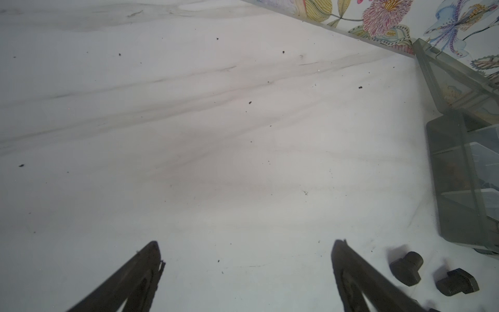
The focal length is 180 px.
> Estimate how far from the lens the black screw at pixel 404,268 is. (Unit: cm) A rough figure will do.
20 centimeters
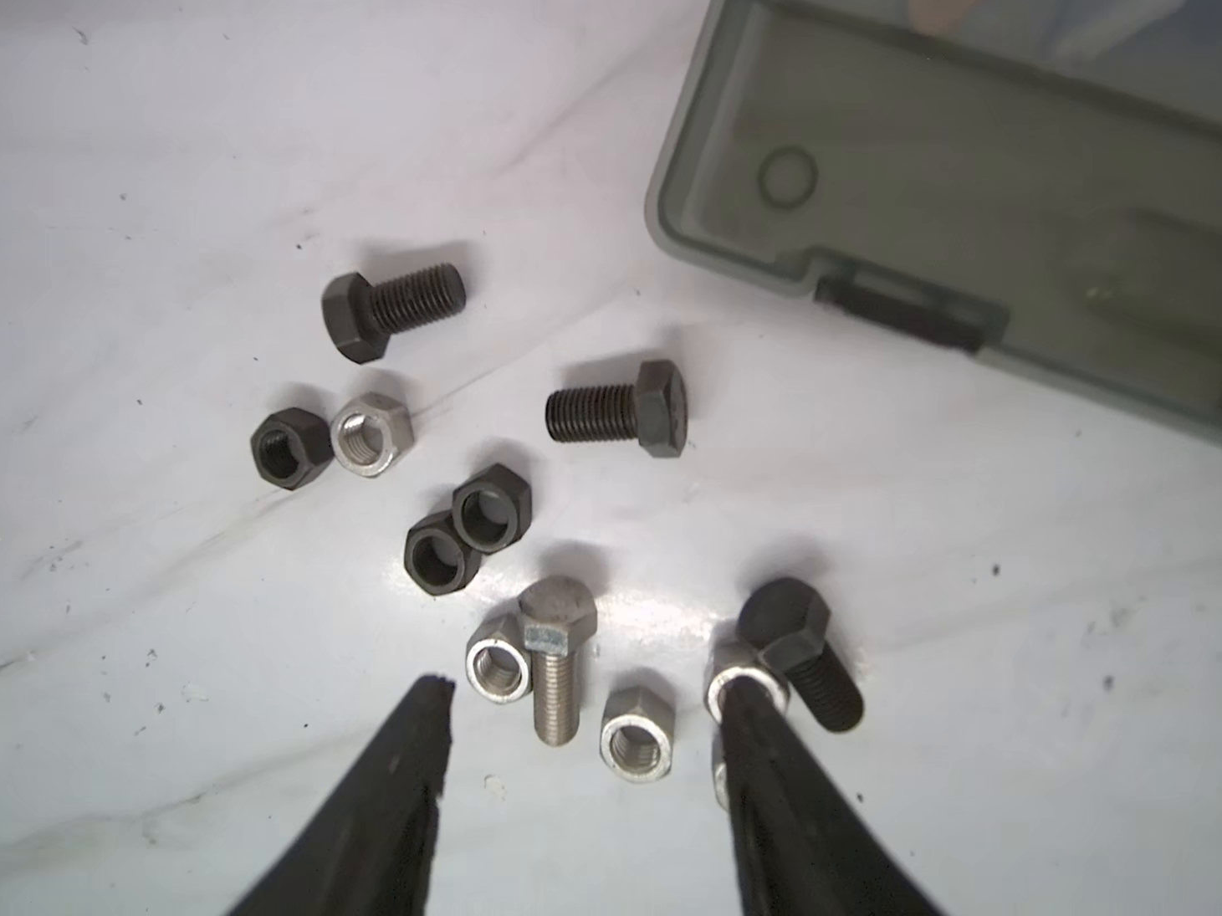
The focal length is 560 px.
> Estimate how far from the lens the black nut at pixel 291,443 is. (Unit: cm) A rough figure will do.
20 centimeters
